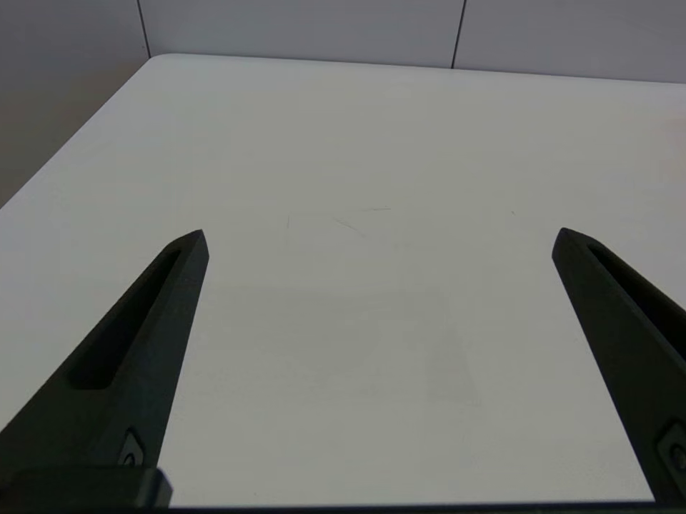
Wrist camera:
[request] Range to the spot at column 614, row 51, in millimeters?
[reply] 596 millimeters
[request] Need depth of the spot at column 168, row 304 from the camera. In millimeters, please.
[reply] 93 millimeters
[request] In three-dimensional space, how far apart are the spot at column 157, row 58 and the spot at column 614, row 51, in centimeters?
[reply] 59.4 centimeters
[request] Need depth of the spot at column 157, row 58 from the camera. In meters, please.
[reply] 0.595 meters
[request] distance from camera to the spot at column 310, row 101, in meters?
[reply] 0.510 meters
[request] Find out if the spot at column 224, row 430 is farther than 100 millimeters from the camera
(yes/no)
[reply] yes
